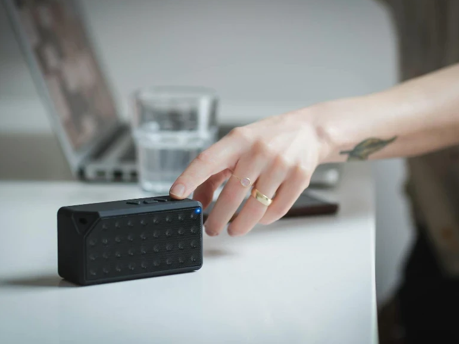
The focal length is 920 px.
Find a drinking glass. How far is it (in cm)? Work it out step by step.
Position in the image: (171, 131)
Opposite edges: (144, 190), (191, 86)
Span in pixels = √((191 − 144)² + (190 − 86)²) = 114 px
Actual span ≈ 11.9 cm
Distance = focal length × actual span / span in pixels = 920 × 11.9 / 114 = 96.0 cm
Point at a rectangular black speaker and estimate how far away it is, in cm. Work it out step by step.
Position in the image: (128, 239)
Opposite edges: (58, 247), (201, 232)
Span in pixels = √((201 − 58)² + (247 − 232)²) = 144 px
Actual span ≈ 10.2 cm
Distance = focal length × actual span / span in pixels = 920 × 10.2 / 144 = 65.2 cm
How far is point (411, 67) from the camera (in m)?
1.227
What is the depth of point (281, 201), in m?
0.740
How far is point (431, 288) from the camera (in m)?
1.197
